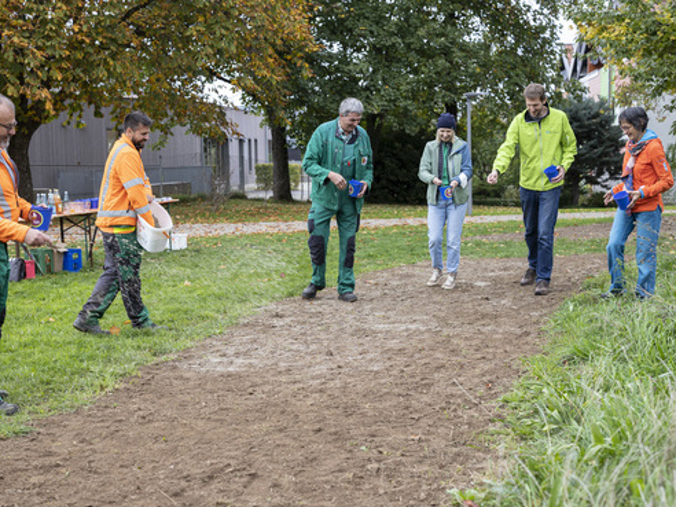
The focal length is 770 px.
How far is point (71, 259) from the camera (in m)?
10.91
